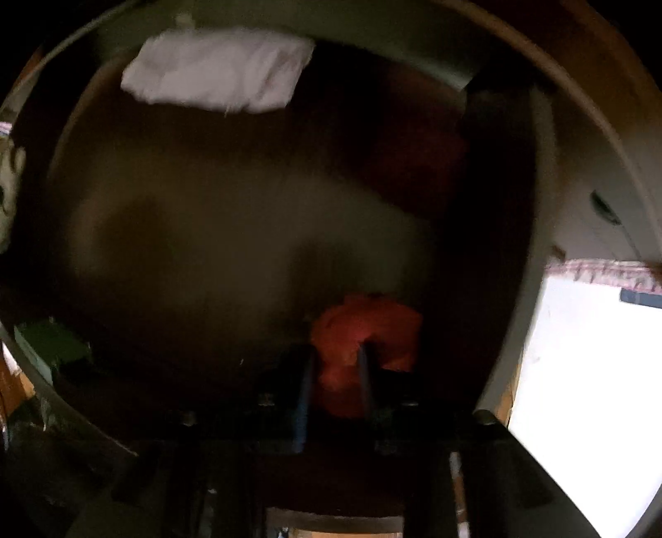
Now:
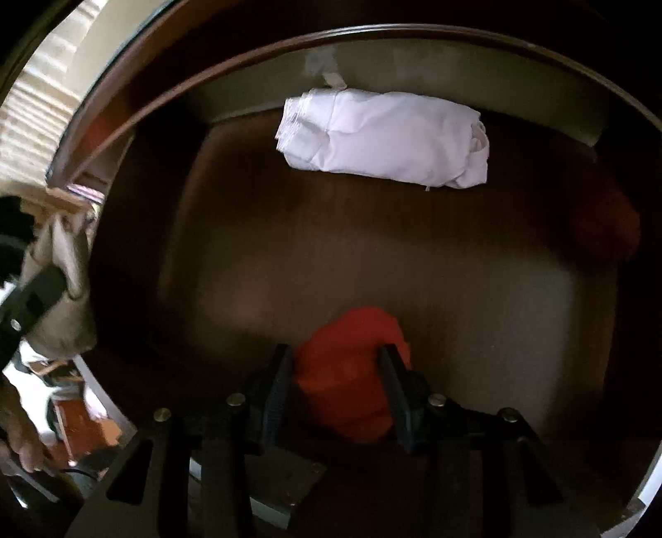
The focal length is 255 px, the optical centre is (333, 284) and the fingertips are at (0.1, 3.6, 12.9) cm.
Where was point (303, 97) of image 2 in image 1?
[159, 36]
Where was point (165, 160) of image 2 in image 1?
[58, 95]
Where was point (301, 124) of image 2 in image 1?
[144, 61]
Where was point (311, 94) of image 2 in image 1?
[165, 34]
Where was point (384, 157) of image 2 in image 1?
[197, 86]
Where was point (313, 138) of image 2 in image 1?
[150, 73]
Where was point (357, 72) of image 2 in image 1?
[210, 10]
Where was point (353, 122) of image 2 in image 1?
[183, 56]
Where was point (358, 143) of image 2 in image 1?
[181, 75]
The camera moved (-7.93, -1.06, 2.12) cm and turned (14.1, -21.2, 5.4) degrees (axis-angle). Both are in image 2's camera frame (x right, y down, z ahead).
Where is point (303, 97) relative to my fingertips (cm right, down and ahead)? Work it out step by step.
In image 1: (159, 36)
Lens distortion: too large to triangulate
Estimated depth ≈ 14.4 cm
Right of the camera ≈ -2.2 cm
Down from the camera ≈ -13.4 cm
Offset = (right, down, depth) − fingertips = (-2.2, -13.4, 14.4) − (0.1, 3.6, 12.9) = (-2.3, -17.0, 1.5) cm
Between the fingers? no
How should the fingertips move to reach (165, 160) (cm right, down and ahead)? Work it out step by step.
In image 1: (58, 95)
Lens distortion: too large to triangulate
Estimated depth ≈ 19.8 cm
Right of the camera ≈ -17.5 cm
Down from the camera ≈ -12.9 cm
Offset = (right, down, depth) − fingertips = (-17.5, -12.9, 19.8) − (0.1, 3.6, 12.9) = (-17.6, -16.5, 6.9) cm
Between the fingers? no
